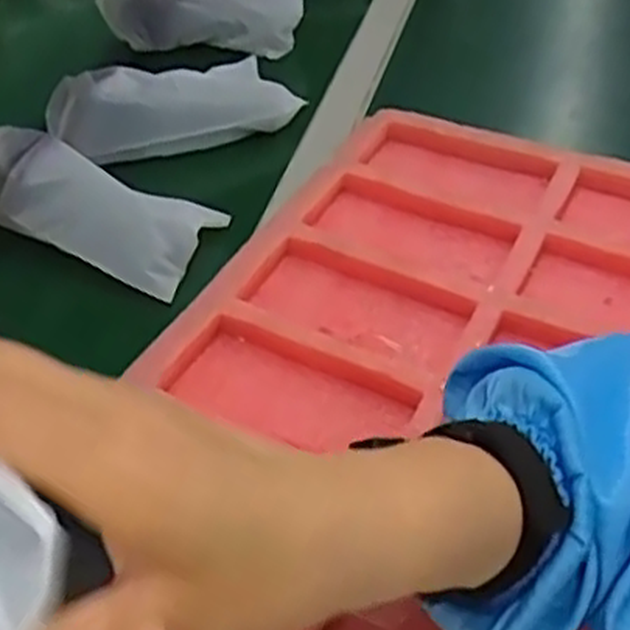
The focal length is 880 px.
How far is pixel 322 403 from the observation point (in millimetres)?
519

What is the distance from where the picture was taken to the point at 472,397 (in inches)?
15.48

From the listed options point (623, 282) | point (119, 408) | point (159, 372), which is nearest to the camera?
point (119, 408)

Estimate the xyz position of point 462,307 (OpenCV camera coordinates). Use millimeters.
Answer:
(93, -5, 552)

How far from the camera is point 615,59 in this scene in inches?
39.05

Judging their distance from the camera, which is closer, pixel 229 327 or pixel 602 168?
pixel 229 327

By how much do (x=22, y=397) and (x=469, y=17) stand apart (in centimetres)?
106.5

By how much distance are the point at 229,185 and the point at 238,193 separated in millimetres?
11

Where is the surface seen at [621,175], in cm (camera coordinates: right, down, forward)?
(22.0, -10.1, 62.5)

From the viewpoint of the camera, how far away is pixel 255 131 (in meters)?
0.729

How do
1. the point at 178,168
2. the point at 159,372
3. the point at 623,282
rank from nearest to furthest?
the point at 159,372 → the point at 623,282 → the point at 178,168

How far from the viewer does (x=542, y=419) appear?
0.349 m

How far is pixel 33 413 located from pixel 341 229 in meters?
0.402

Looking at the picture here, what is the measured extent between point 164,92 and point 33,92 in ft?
1.489

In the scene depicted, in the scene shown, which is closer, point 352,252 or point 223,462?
point 223,462

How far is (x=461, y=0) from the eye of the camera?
45.63 inches

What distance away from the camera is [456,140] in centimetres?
66.8

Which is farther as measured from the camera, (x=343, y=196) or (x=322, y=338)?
(x=343, y=196)

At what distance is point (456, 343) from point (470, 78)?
0.785 m

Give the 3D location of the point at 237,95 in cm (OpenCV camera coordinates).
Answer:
(-6.5, -18.2, 72.9)

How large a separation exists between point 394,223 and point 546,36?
607 millimetres

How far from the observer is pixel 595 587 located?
0.338 m

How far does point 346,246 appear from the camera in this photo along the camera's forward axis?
22.97 inches
